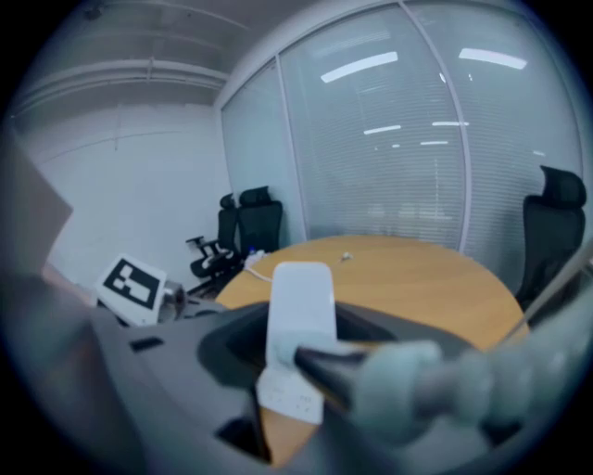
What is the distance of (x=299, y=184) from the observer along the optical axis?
3.425 feet

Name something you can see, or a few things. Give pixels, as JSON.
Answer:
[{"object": "charger", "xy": [300, 301]}]

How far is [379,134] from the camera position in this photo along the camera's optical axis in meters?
0.616

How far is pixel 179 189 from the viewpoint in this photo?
1357 mm

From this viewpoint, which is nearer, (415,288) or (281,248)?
(415,288)

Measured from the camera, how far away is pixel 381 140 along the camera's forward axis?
622mm

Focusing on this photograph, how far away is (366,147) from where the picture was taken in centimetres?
68.6

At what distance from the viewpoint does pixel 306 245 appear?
0.819 meters

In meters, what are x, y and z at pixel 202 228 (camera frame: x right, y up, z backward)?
(-1.297, 0.067, -1.638)

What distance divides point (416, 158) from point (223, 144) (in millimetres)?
2038

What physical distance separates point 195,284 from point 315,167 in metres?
2.072

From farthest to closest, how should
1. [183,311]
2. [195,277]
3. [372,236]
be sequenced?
1. [195,277]
2. [372,236]
3. [183,311]

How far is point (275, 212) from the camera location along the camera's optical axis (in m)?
1.188

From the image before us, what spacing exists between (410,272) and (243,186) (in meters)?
1.671

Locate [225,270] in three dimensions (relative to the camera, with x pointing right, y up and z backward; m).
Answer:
(-0.836, -0.415, -1.436)

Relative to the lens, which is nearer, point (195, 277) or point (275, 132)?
point (275, 132)

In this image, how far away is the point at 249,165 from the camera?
4.378 feet

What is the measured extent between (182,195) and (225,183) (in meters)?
0.570
